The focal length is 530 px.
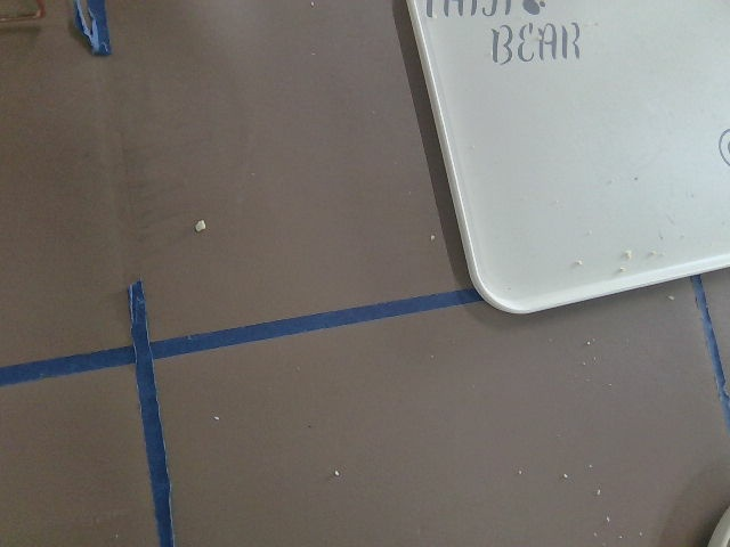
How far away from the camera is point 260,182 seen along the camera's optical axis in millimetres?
324

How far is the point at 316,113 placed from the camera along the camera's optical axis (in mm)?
341

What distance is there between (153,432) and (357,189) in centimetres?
18.6

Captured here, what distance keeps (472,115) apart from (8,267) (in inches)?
11.81

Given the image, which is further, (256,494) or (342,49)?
(342,49)

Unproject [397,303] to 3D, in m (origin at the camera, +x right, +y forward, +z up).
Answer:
(0.020, 0.338, -0.017)

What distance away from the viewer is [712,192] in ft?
1.399

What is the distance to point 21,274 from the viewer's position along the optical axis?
28.1 centimetres

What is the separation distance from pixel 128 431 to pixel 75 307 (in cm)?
7.3

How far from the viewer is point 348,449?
1.036 ft

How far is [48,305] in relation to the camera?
282mm

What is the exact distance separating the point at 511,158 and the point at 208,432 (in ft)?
0.881

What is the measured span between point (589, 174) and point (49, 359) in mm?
371

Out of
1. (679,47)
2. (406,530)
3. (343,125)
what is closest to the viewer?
(406,530)

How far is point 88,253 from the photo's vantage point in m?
0.291

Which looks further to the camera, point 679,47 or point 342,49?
point 679,47

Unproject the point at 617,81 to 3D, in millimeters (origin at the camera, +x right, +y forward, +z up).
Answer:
(197, 414, 153)

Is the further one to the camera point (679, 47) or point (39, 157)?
point (679, 47)

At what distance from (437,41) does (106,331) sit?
28.6cm

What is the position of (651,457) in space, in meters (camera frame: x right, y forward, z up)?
(0.203, 0.376, -0.129)

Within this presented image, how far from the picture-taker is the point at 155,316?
29.6 cm

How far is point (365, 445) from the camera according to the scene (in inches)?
12.58

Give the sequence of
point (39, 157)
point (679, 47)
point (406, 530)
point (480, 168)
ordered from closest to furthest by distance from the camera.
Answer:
point (39, 157), point (406, 530), point (480, 168), point (679, 47)
